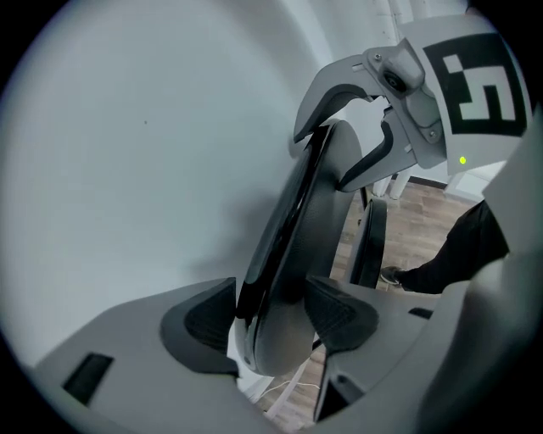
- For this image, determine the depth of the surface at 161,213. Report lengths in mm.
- 86 mm
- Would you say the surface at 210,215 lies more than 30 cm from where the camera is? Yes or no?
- No
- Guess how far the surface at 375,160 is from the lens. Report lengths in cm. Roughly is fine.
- 10 cm
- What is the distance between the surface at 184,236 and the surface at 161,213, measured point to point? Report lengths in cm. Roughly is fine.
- 3 cm
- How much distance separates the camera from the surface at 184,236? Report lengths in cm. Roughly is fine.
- 10 cm
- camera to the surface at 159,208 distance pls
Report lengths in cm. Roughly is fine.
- 8 cm
